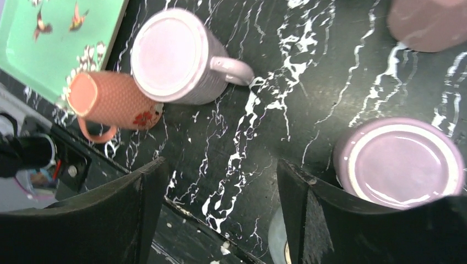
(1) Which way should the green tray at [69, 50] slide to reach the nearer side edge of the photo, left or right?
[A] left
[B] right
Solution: [A]
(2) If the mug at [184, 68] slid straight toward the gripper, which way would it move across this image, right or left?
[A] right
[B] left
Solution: [A]
